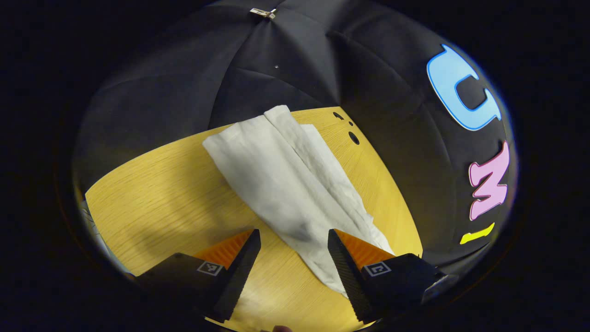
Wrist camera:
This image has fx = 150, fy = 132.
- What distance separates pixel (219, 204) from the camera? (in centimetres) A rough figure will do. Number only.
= 13
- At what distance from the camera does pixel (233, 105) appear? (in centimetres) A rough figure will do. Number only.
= 46
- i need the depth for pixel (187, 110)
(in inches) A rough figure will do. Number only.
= 14
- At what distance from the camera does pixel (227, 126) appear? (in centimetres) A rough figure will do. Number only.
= 18
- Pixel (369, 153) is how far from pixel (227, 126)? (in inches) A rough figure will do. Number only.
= 18
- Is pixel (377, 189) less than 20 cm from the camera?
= no
